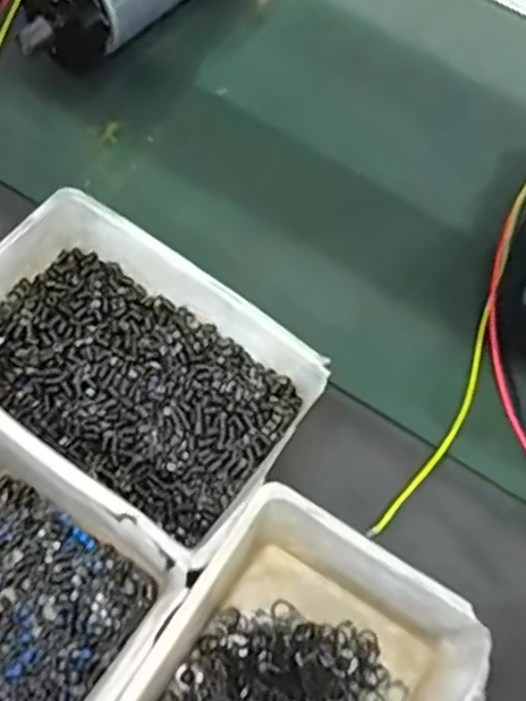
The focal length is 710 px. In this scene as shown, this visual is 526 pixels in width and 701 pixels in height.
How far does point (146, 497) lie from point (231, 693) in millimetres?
114

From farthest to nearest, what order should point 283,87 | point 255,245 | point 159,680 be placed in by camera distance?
point 283,87 > point 255,245 > point 159,680

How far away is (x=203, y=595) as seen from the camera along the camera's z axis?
33.1cm

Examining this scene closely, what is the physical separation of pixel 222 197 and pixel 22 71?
7.00 inches

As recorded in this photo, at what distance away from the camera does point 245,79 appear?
60.2 centimetres

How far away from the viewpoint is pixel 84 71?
56.5cm

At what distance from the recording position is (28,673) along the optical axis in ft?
1.128

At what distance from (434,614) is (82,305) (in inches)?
10.66

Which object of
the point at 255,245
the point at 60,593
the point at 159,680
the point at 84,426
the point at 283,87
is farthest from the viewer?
the point at 283,87

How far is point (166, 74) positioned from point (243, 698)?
0.467m

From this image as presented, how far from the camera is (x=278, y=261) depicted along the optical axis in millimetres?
540

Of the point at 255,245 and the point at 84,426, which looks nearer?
the point at 84,426

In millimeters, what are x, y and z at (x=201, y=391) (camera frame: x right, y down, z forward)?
(-37, 25, 420)

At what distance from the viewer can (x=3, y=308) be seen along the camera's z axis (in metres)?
0.423

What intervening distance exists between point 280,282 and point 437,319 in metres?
0.116

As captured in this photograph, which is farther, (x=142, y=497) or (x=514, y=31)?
(x=514, y=31)

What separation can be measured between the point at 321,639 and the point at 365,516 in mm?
77

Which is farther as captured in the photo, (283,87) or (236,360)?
(283,87)

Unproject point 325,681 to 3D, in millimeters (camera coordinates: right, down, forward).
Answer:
(33, 175, 361)

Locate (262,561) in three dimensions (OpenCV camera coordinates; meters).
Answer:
(-0.001, 0.119, 0.391)

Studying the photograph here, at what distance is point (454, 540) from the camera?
41.4 centimetres

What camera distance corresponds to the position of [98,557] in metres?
0.376

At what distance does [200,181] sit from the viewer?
0.544m
